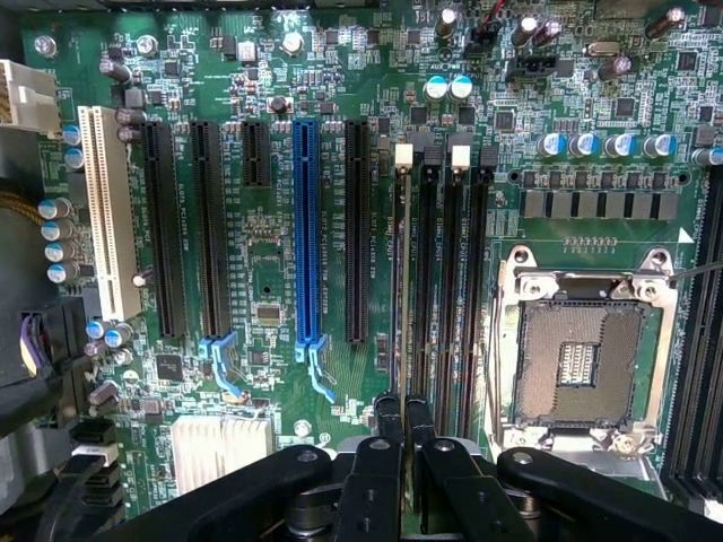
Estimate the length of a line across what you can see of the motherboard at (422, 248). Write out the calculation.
Real span ≈ 27.9 cm
Edges: (49, 263), (707, 238)
Span in pixels = √((707 − 49)² + (263 − 238)²) = 658 px
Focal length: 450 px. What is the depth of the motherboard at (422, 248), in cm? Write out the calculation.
Depth = focal length × real span ÷ span in pixels = 450 × 27.9 ÷ 658 = 19.1 cm
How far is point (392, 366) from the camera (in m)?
0.197
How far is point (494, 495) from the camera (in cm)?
8.3
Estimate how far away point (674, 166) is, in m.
0.173
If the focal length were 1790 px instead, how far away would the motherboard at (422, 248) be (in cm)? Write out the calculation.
Depth = focal length × real span ÷ span in pixels = 1790 × 27.9 ÷ 658 = 75.9 cm
